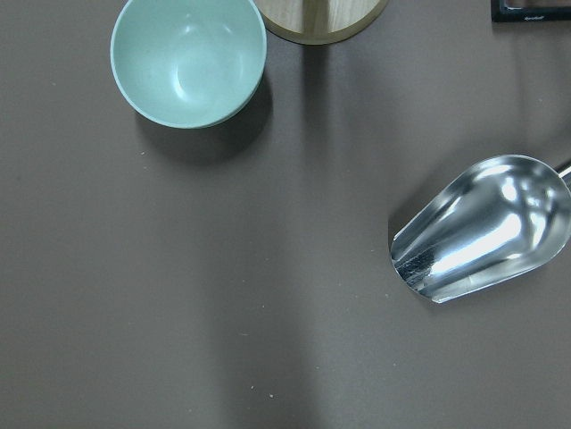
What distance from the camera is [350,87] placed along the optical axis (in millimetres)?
390

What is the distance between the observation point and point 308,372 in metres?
0.39

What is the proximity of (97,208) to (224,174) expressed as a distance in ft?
0.43

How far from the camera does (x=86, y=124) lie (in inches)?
16.20

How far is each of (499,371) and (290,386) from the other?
0.622 ft

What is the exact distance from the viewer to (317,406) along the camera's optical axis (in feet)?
1.26

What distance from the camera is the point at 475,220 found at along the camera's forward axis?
354 mm

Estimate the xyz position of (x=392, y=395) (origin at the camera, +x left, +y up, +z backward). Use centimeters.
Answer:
(-9.7, -16.7, -37.8)

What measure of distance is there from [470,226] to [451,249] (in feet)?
0.09

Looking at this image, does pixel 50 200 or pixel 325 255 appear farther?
pixel 50 200

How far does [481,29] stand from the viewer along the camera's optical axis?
38.2 centimetres

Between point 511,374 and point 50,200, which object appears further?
point 50,200

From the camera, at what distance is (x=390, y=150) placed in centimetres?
38.5

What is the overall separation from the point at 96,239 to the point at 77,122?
118mm

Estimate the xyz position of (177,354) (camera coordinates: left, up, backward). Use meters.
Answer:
(0.105, -0.135, -0.396)

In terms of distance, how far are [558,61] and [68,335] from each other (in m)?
0.53

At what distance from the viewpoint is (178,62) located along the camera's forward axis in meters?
0.40

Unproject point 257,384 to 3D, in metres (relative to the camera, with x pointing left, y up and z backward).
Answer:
(0.028, -0.161, -0.389)

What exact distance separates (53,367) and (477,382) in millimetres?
404

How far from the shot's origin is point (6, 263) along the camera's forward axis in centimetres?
41.4

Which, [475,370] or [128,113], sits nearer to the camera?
[475,370]
